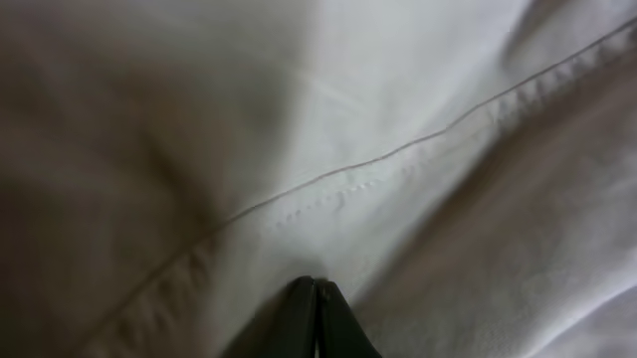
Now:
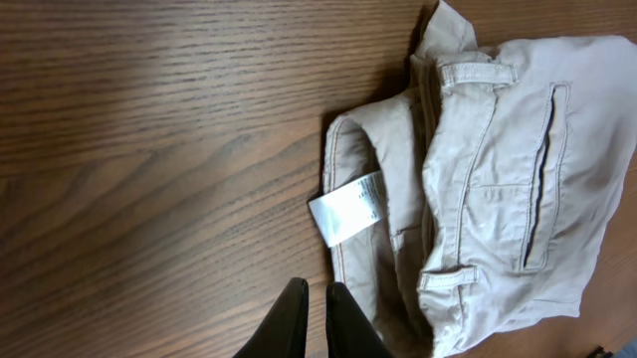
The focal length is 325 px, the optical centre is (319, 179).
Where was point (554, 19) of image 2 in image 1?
out of view
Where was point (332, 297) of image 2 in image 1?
on the gripper
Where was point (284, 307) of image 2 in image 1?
on the gripper
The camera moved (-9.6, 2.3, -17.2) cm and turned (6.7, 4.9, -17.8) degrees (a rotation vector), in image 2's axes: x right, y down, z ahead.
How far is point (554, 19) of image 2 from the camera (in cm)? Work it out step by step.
In image 1: out of view, so can't triangulate
Depth ≈ 30.0 cm
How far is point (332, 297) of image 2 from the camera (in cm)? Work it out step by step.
In image 1: it moves with the camera, so can't triangulate
Depth ≈ 7.9 cm
